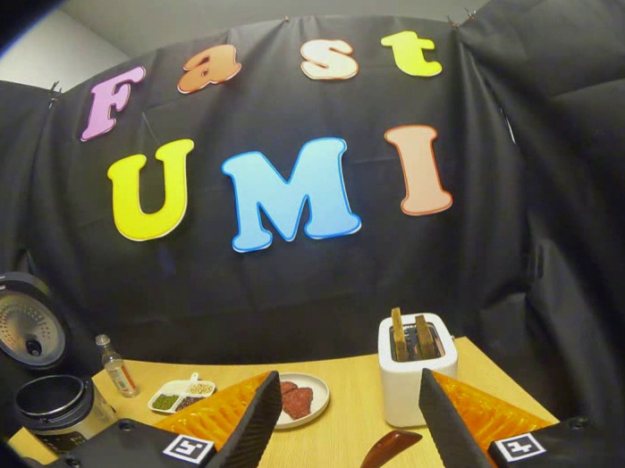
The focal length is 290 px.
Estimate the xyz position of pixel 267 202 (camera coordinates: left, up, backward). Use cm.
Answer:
(12.6, 10.1, -79.0)

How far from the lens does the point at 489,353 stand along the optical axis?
706 millimetres

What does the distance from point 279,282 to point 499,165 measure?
76.7 centimetres

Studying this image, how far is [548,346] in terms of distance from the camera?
0.535m

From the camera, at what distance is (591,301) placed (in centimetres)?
43.6

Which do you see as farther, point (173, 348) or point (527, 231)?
point (173, 348)

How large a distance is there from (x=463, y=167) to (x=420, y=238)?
291 mm

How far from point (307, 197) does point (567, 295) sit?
2.614 ft

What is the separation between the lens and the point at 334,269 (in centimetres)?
78.2

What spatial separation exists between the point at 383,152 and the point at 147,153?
29.93 inches

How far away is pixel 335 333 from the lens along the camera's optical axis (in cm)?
78.0

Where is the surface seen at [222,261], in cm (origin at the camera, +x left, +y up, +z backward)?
(26.2, -8.5, -79.2)

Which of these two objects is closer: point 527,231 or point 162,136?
point 527,231

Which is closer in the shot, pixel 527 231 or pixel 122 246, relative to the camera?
pixel 527 231

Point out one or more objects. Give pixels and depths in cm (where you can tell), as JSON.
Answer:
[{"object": "white toaster", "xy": [415, 365], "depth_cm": 33.9}, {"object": "wooden table", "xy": [348, 437], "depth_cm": 36.5}, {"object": "small bottle", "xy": [115, 365]}, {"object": "cooker", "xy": [53, 406]}]

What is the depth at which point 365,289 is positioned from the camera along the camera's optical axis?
779mm

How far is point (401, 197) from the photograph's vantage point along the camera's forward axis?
77.9cm

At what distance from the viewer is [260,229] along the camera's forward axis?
2.592 ft
